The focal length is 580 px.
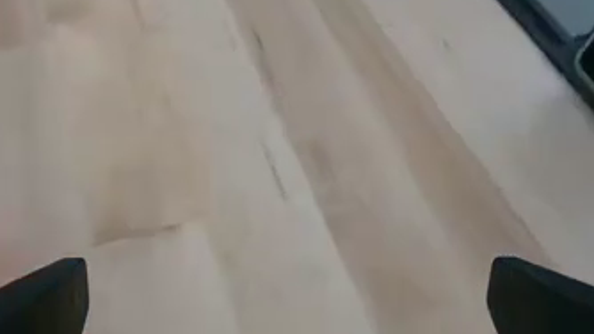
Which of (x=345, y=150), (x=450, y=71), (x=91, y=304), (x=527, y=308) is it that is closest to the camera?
(x=527, y=308)

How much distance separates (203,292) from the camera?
0.683 feet

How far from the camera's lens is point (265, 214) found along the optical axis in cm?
23.0

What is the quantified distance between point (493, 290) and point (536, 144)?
0.171 m

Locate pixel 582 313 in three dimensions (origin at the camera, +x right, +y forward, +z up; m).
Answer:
(0.040, 0.085, -0.021)

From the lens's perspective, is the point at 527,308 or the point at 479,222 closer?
the point at 527,308

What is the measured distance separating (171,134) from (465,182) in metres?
0.126

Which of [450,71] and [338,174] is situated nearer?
[338,174]

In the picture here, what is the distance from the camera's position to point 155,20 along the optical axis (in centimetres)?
29.2

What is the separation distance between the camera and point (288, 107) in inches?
10.39

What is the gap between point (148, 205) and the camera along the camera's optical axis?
0.745ft

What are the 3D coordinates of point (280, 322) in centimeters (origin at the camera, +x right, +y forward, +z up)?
(-0.6, 20.4, -5.5)

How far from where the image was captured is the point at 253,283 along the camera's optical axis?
212mm

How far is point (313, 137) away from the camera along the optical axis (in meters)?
0.255

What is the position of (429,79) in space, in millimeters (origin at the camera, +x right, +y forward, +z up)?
(62, 282, 42)

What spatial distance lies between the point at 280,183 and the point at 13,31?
161mm

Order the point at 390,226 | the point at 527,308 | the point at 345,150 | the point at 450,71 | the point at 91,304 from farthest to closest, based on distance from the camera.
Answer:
the point at 450,71
the point at 345,150
the point at 390,226
the point at 91,304
the point at 527,308

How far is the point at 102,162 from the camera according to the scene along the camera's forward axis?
237 millimetres

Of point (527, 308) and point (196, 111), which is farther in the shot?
point (196, 111)

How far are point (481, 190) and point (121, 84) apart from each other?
0.166 metres

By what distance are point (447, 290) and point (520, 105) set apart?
105mm

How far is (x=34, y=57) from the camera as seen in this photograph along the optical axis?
0.269m

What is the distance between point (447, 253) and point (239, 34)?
147mm
